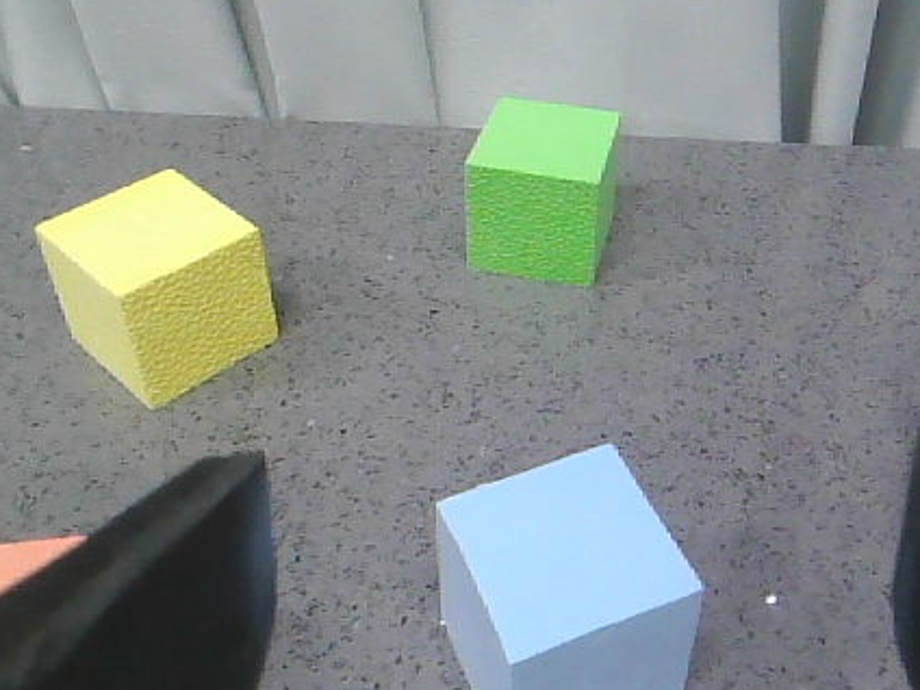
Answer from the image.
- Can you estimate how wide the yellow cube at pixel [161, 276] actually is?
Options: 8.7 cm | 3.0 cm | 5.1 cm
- 8.7 cm
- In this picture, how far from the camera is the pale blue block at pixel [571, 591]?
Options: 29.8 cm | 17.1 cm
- 29.8 cm
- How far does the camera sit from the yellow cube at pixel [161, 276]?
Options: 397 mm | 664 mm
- 397 mm
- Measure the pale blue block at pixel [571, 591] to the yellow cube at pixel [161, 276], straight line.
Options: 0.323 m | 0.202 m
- 0.202 m
